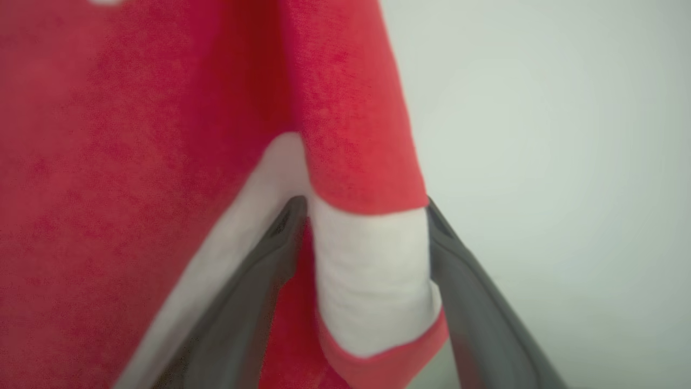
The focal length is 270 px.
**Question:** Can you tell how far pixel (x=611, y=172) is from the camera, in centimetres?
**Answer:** 46.6

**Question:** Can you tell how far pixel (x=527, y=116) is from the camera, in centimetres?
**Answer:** 34.9

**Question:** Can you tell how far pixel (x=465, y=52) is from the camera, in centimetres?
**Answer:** 35.7

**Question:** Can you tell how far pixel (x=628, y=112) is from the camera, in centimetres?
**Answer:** 43.1

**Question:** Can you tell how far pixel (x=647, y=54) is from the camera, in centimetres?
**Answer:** 39.4

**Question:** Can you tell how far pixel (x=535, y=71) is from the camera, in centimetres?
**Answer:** 35.5

